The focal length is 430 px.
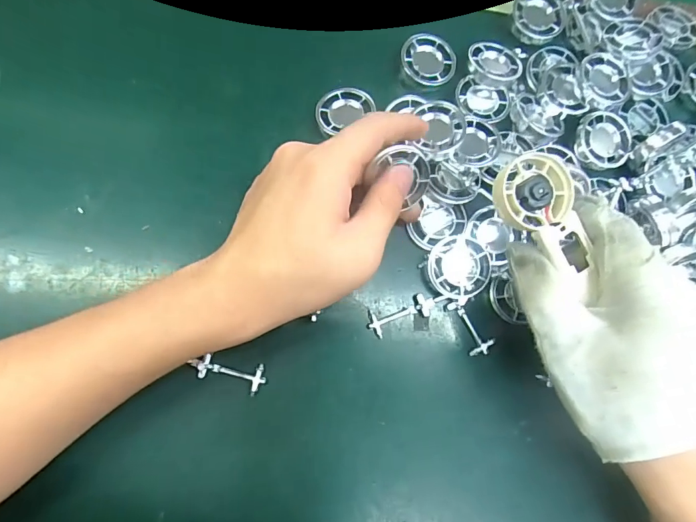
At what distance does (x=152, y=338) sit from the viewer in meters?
0.20

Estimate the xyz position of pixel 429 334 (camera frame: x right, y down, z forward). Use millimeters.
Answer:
(52, 47, 276)

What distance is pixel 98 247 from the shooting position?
26.6 centimetres

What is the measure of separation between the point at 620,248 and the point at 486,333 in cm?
9.7

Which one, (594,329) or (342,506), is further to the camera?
(342,506)

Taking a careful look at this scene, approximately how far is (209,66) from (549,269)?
252 millimetres

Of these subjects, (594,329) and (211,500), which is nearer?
(594,329)

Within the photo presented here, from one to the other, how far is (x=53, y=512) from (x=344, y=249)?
0.21 meters

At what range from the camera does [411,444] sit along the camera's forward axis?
265 millimetres

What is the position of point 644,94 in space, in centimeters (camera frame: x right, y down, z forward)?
(20.7, -11.7, 30.3)

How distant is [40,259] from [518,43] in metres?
0.35

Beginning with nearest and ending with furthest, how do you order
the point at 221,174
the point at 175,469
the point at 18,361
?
the point at 18,361
the point at 175,469
the point at 221,174

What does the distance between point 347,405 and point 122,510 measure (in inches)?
5.42

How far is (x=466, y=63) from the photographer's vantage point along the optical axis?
0.971 feet

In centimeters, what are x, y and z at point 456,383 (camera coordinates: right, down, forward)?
(6.8, 7.7, 27.3)

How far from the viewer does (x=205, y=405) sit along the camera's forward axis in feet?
0.84

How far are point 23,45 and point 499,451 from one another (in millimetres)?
405

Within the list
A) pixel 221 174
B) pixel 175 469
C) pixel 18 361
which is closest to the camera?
pixel 18 361

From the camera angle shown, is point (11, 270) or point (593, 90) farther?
point (593, 90)

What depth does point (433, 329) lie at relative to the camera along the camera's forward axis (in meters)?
0.28

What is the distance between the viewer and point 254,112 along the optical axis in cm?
28.7

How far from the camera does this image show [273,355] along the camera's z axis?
0.26 metres

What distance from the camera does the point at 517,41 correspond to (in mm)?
312
